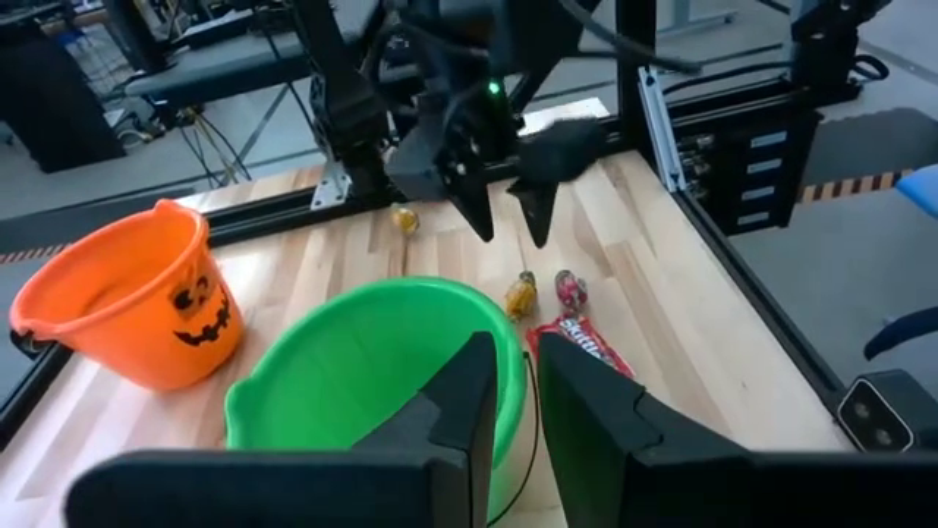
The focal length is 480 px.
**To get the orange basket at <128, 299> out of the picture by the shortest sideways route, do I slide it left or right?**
left

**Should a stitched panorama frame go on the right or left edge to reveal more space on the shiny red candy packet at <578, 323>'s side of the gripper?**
right

